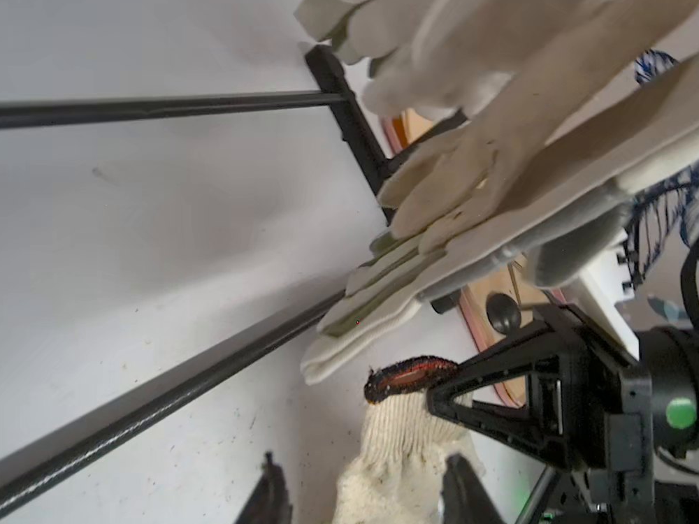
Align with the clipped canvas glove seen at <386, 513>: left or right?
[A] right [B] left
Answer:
[A]
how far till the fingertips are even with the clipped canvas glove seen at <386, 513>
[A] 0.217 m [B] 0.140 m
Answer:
[B]
